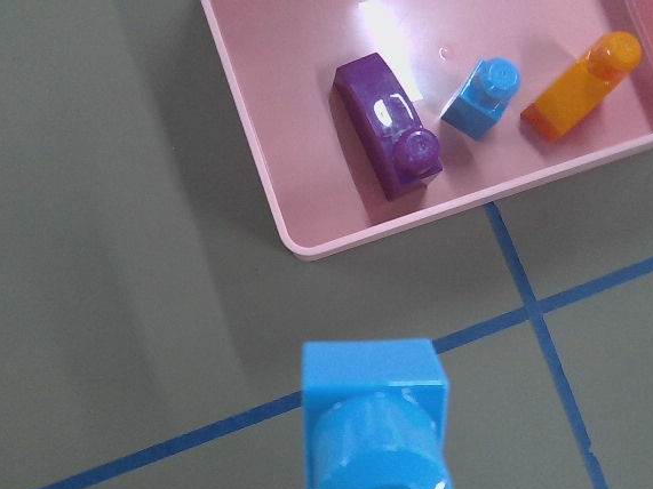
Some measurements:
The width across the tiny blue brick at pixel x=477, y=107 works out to 0.031 m.
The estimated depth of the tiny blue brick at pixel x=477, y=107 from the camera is 0.344 m.
